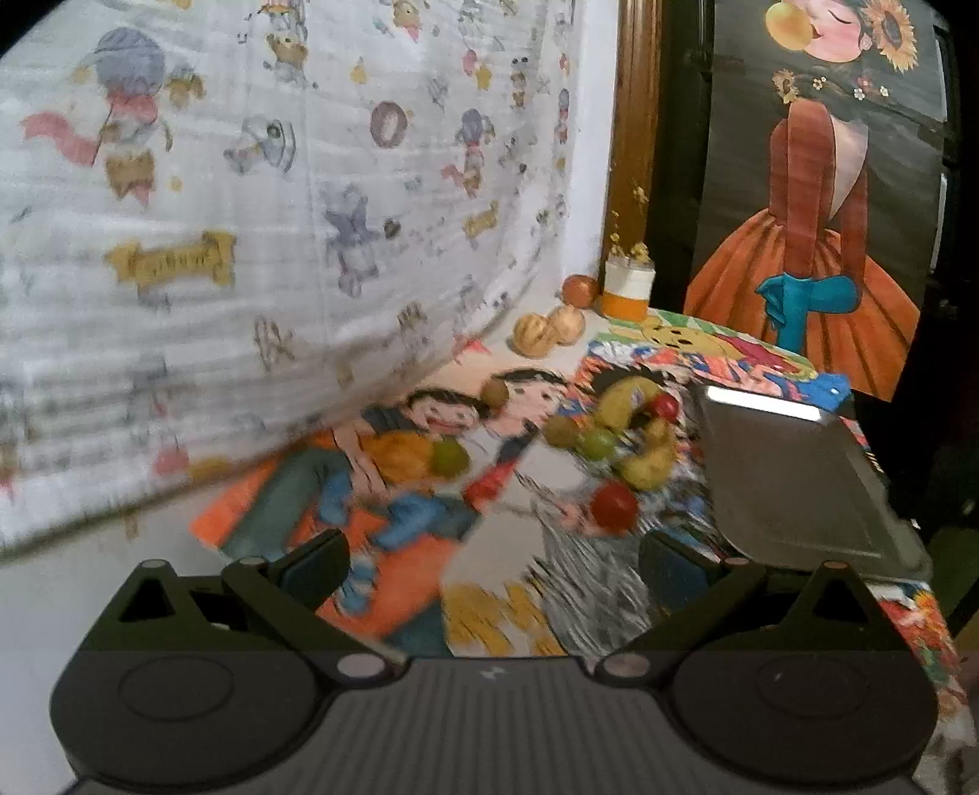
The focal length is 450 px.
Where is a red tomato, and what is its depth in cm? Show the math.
Location: (613, 506)
Endpoints: (598, 525), (631, 491)
Size in the image = √((631 - 598)² + (525 - 491)²) = 47 px
Real size ≈ 3.0 cm
Distance = focal length × real size / size in the image = 450 × 3.0 / 47 = 28.7 cm
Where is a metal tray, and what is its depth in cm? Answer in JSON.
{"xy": [796, 492], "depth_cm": 32.4}
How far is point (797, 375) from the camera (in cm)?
49.9
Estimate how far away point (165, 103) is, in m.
0.123
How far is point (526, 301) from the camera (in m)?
0.685
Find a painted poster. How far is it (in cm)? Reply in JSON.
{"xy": [817, 227], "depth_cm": 72.8}
